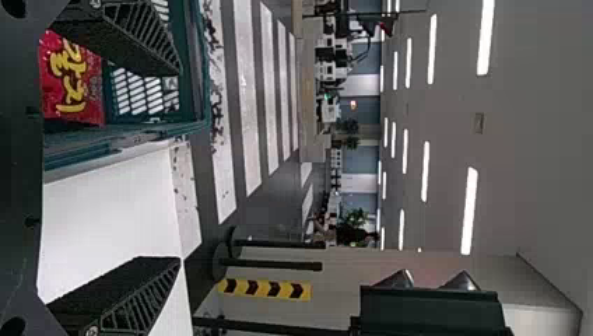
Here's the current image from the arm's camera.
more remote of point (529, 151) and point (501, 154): Point (501, 154)
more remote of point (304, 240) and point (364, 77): Point (364, 77)
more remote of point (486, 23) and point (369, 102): Point (369, 102)
